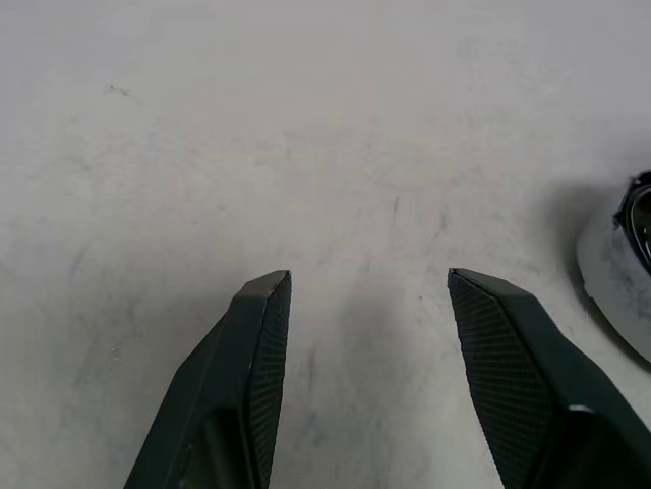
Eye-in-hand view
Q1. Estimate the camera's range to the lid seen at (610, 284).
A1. Maybe 0.137 metres.

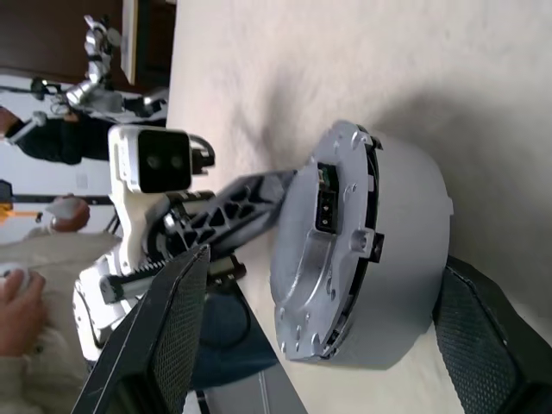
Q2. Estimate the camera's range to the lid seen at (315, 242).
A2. Maybe 0.097 metres.

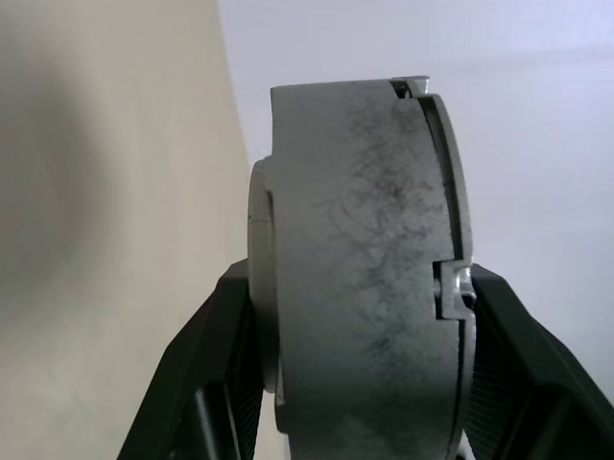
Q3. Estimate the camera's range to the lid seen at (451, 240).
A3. Maybe 0.064 metres.

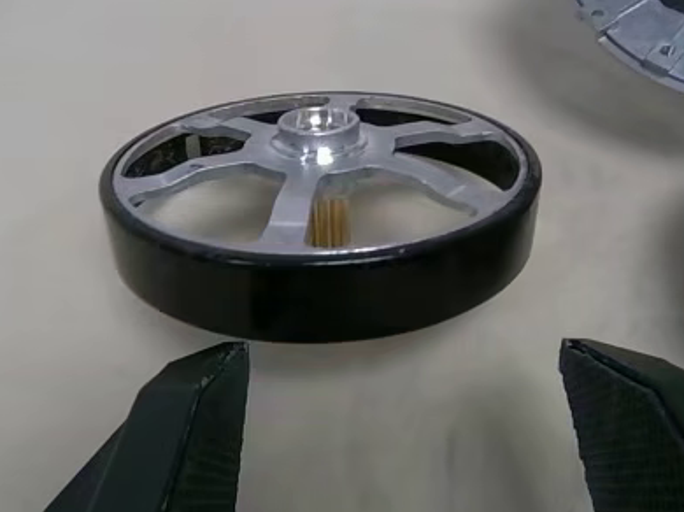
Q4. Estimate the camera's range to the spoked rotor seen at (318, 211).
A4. Maybe 0.124 metres.

